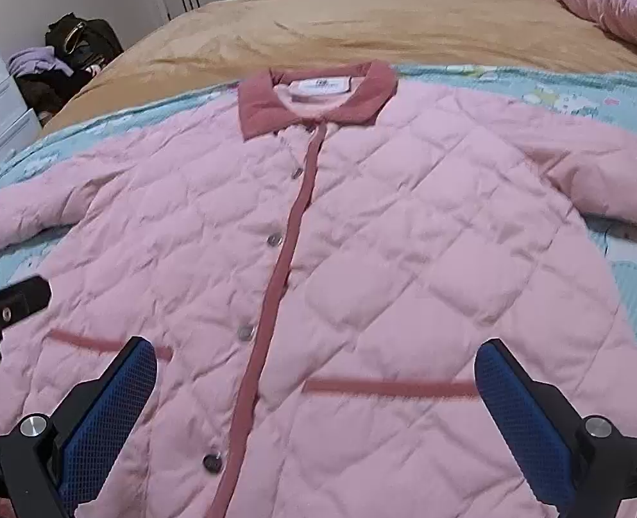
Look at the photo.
(1) Estimate the distance from the camera to the spot at pixel [324, 242].
Solution: 32.9 cm from the camera.
(2) Can you tell if the spot at pixel [8, 396] is more than 20 cm away from the camera?
Solution: yes
(3) Is the spot at pixel [253, 378] more remote from the camera than the spot at pixel [479, 416]?
Solution: yes
